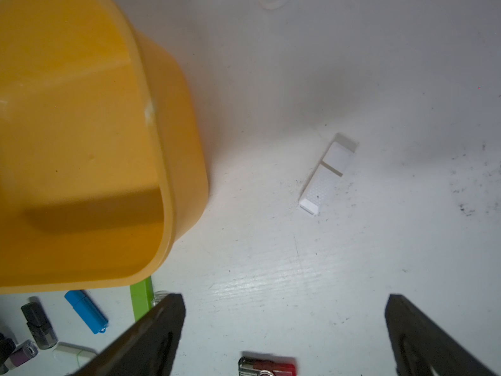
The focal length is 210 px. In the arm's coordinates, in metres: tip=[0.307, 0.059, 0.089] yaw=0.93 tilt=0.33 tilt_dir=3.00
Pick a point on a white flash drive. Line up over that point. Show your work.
White flash drive: at (328, 174)
Spot straight below the gripper: (295, 233)
Error right in the picture ≈ 0.024 m
Error up in the picture ≈ 0.047 m
Picture right, in the arm's axes = (cos(yaw), sin(yaw)) = (cos(0.93), sin(0.93)) = (0.598, 0.802)
Picture up, in the arm's axes = (-sin(yaw), cos(yaw)) = (-0.802, 0.598)
Move = error right × picture right + error up × picture up = 0.024 × (0.598, 0.802) + 0.047 × (-0.802, 0.598) = (-0.023, 0.047) m
Goal = tip + move = (0.307, 0.059) + (-0.023, 0.047) = (0.284, 0.106) m
Distance to move = √((-0.023)² + 0.047²) = 0.052 m
Lined up before moving (within 0.02 m)? 0.052 ≥ 0.02, so no
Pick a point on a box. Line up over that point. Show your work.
Box: at (73, 143)
Spot straight below the gripper: (295, 233)
Error right in the picture ≈ -0.204 m
Error up in the picture ≈ 0.068 m
Picture right, in the arm's axes = (cos(yaw), sin(yaw)) = (cos(0.93), sin(0.93)) = (0.598, 0.802)
Picture up, in the arm's axes = (-sin(yaw), cos(yaw)) = (-0.802, 0.598)
Move = error right × picture right + error up × picture up = -0.204 × (0.598, 0.802) + 0.068 × (-0.802, 0.598) = (-0.177, -0.123) m
Goal = tip + move = (0.307, 0.059) + (-0.177, -0.123) = (0.130, -0.064) m
Distance to move = √((-0.177)² + (-0.123)²) = 0.216 m
Lined up before moving (within 0.02 m)? 0.216 ≥ 0.02, so no
